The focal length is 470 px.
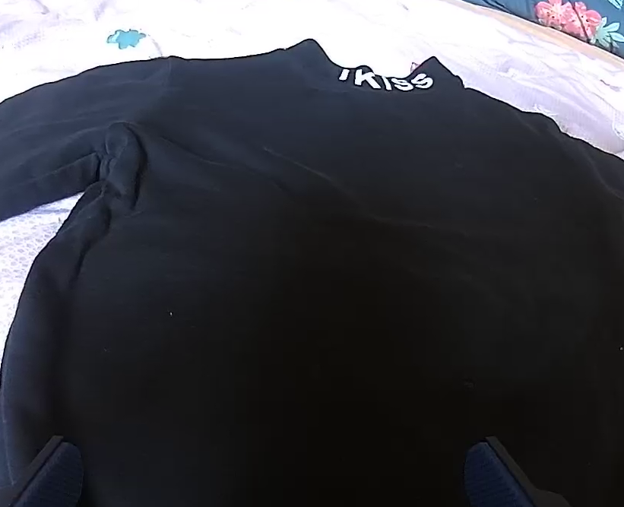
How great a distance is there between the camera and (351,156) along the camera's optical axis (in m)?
0.298

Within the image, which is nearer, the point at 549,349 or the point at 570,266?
the point at 549,349

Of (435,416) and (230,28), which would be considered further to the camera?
(230,28)

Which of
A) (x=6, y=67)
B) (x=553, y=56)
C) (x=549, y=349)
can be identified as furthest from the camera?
(x=553, y=56)

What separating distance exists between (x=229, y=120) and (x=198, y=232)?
117 mm

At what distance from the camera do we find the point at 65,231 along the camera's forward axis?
0.201m

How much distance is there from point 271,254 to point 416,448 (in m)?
0.109

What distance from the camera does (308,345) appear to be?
0.185 meters

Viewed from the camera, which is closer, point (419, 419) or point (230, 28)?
point (419, 419)

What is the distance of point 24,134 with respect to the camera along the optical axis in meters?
0.252

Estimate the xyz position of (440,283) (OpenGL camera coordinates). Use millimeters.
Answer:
(64, -14, -227)

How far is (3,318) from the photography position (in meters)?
0.172

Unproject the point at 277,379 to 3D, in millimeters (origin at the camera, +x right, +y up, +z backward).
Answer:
(-13, -47, -171)

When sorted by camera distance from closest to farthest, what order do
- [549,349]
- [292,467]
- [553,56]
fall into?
[292,467] < [549,349] < [553,56]

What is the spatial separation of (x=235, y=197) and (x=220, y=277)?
0.060m

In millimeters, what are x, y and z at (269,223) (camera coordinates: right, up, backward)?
(-21, 15, -236)

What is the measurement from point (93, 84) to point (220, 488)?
0.297 m

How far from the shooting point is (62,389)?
149 mm

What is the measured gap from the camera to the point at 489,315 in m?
0.217

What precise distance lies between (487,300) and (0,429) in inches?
8.82

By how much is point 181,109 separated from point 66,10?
347 millimetres

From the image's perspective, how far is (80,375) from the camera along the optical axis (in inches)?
6.11

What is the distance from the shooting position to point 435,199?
0.281 metres
